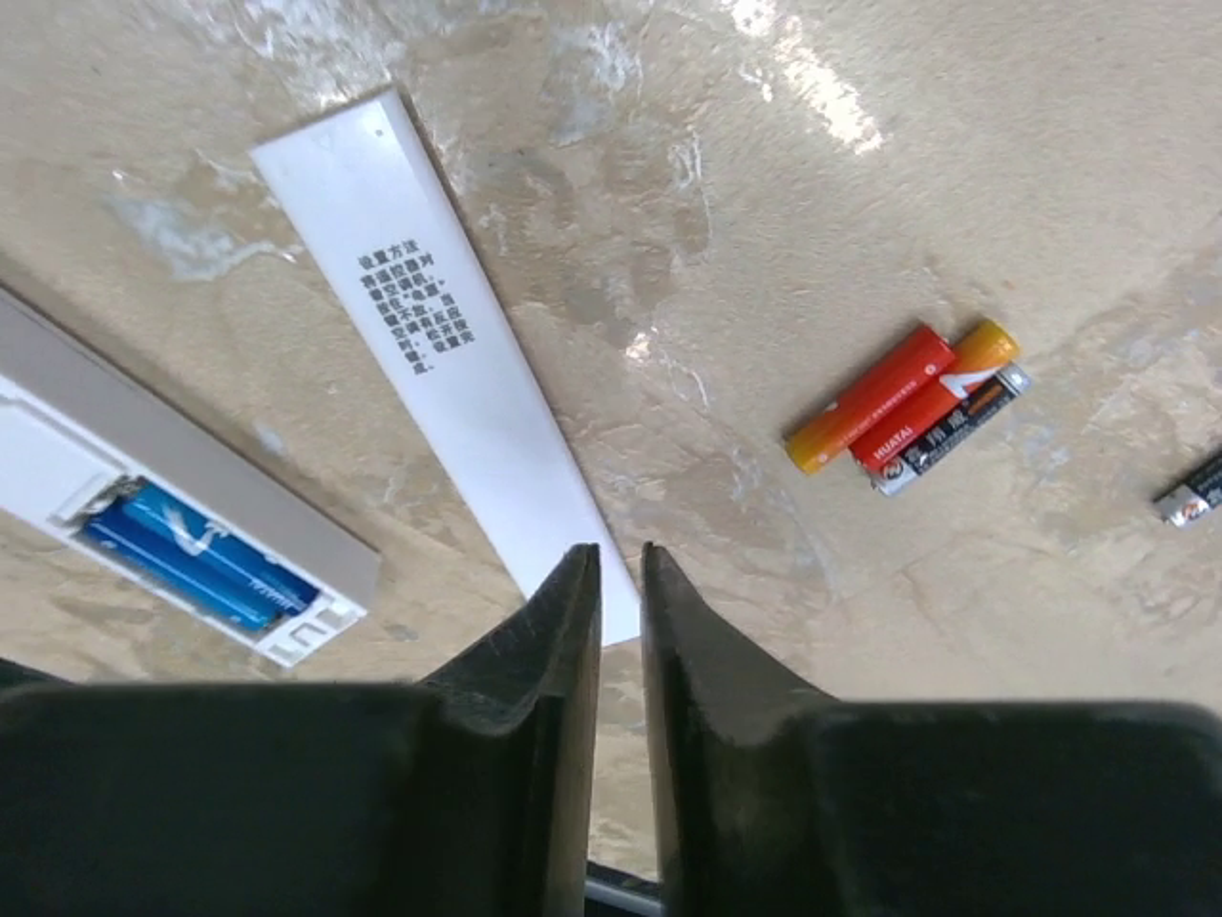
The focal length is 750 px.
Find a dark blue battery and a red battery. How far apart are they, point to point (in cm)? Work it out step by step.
Dark blue battery: pixel (159, 511), depth: about 15.2 cm
Red battery: pixel (909, 367), depth: about 16.7 cm
Difference across the image: about 16.1 cm
Depth difference = 16.7 - 15.2 = 1.5 cm
Distance = sqrt(difference across the image^2 + depth difference^2) = sqrt(16.1^2 + 1.5^2) = 16.2 cm
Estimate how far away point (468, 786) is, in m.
0.046
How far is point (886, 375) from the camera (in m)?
0.170
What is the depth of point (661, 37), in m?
0.131
